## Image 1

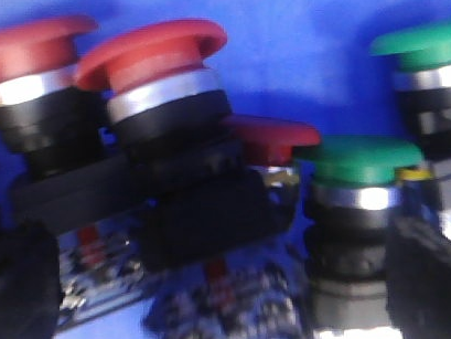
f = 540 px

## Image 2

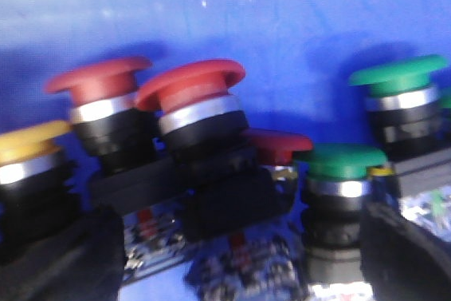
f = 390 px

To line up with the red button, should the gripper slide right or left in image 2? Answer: Left.
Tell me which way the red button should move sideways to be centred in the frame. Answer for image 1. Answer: Right.
